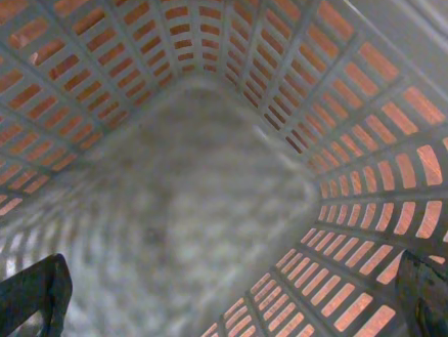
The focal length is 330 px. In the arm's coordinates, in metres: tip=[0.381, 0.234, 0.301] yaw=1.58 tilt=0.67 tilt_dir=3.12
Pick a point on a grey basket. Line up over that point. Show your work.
Grey basket: pixel (404, 106)
Going straight down, the gripper lands at: (226, 237)
Gap right in the picture: about 0.101 m
Gap up in the picture: about 0.082 m
Picture right, in the arm's axes = (cos(yaw), sin(yaw)) = (cos(1.58), sin(1.58)) = (-0.009, 1.000)
Picture up, in the arm's axes = (-sin(yaw), cos(yaw)) = (-1.000, -0.009)
Move = gap right * picture right + gap up * picture up = 0.101 * (-0.009, 1.000) + 0.082 * (-1.000, -0.009) = (-0.083, 0.100) m
Goal = tip + move = (0.381, 0.234) + (-0.083, 0.100) = (0.298, 0.334) m
Distance to move = sqrt((-0.083)^2 + 0.100^2) = 0.130 m
Lined up before moving (within 0.02 m)? 0.130 >= 0.02, so no
